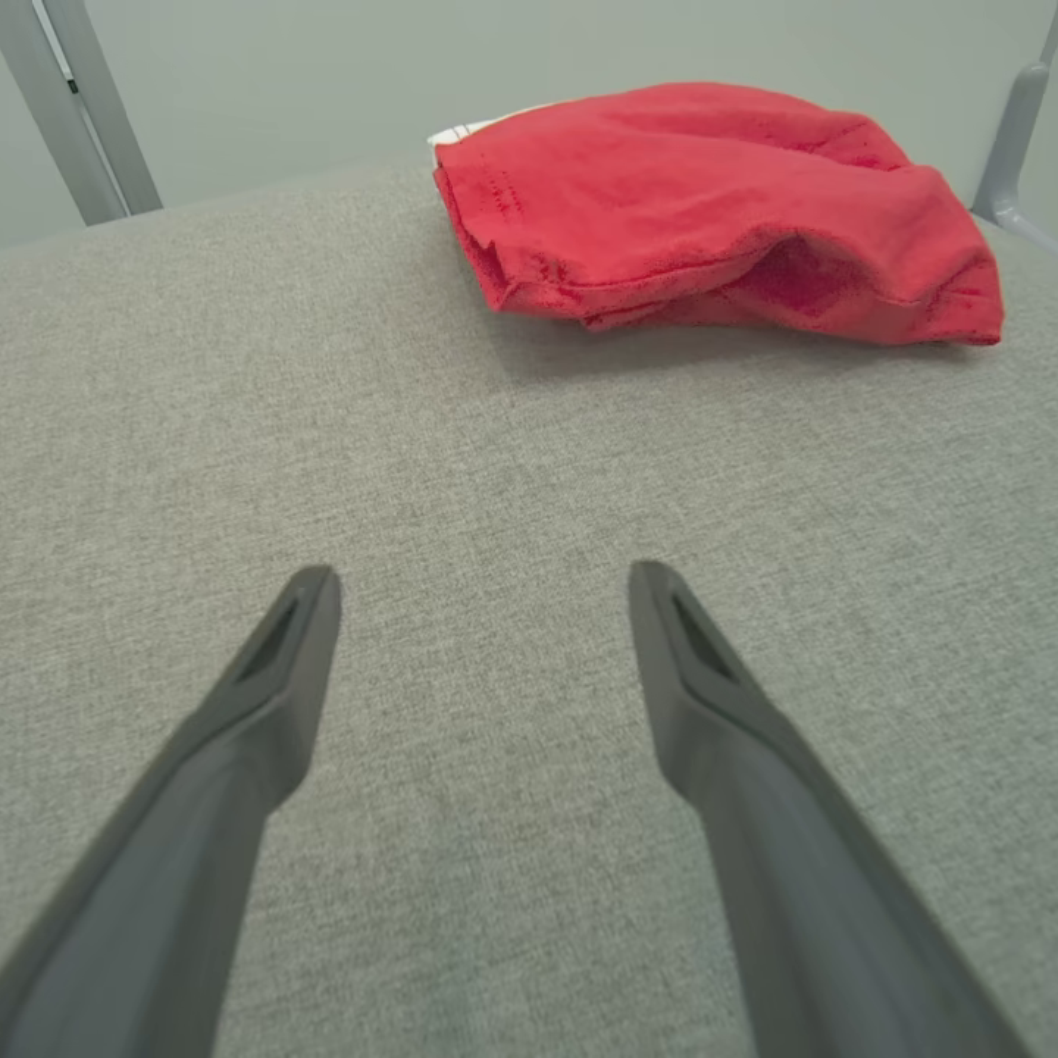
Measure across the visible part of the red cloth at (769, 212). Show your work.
Real span ≈ 16.1 cm
Endpoints: (443, 196), (973, 222)
Span in the image = sqrt((973 - 443)^2 + (222 - 196)^2) = 531 px
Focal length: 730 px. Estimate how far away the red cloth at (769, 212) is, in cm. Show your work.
Depth = focal length * real span / span in the image = 730 * 16.1 / 531 = 22.1 cm
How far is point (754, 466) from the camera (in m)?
0.20
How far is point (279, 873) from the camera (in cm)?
14.1
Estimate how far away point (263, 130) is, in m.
0.66
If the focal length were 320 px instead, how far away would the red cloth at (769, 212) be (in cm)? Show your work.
Depth = focal length * real span / span in the image = 320 * 16.1 / 531 = 9.7 cm
